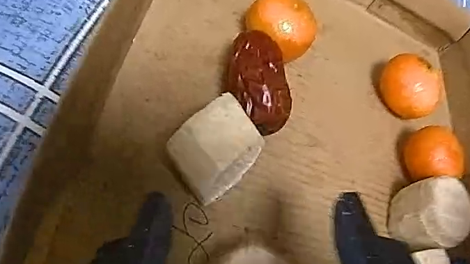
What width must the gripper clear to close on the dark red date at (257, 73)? ~2.4 cm.
